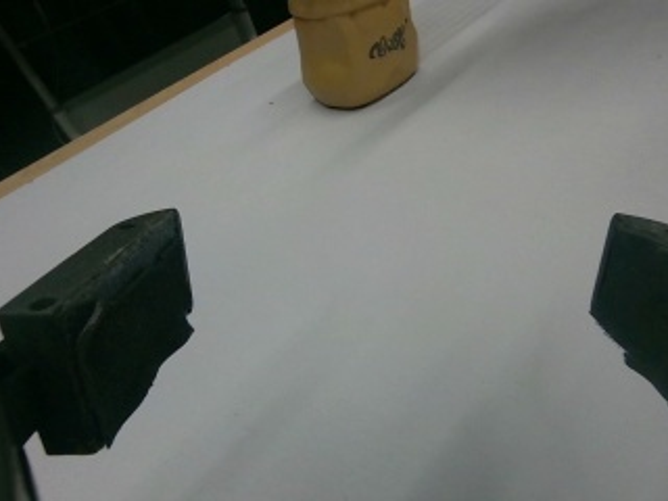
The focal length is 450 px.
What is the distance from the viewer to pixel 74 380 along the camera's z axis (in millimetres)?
68

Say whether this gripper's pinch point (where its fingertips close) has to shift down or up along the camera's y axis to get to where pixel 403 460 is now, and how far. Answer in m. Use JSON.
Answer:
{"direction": "down", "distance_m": 0.061}

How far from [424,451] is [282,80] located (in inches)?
12.94

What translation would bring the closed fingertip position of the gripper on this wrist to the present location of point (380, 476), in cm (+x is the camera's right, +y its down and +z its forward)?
(-0.2, 6.5, 2.2)

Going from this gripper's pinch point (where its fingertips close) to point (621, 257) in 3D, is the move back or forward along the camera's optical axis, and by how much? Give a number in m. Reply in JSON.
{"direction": "back", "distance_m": 0.028}

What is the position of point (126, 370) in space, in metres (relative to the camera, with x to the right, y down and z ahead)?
(-0.035, 0.020, 0.078)

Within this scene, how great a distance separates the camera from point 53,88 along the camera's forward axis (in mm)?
1428

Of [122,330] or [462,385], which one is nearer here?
[122,330]

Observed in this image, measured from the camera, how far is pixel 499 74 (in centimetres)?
29.0

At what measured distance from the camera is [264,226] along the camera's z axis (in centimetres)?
24.0

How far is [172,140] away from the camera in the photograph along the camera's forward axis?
353 mm

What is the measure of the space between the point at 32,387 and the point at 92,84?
67.31 inches

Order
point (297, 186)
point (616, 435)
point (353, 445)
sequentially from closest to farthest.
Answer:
point (616, 435), point (353, 445), point (297, 186)

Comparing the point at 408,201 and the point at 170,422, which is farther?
the point at 408,201

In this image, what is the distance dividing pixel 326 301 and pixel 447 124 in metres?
0.139

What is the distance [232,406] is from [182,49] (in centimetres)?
176.2

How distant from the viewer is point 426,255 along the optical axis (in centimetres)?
19.1

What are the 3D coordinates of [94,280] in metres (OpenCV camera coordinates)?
(-0.037, 0.005, 0.073)

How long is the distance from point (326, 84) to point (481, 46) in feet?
0.403

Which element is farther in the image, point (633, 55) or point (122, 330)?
point (633, 55)

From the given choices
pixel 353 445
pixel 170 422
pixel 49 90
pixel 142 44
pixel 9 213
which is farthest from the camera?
pixel 142 44

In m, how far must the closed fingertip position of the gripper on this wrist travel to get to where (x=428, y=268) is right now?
0.079

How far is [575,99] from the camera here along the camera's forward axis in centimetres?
24.7

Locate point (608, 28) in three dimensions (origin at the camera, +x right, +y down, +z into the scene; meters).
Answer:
(0.187, -0.152, 0.296)

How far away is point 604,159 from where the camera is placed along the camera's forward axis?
0.204m

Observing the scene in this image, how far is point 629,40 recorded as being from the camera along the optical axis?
0.277 metres
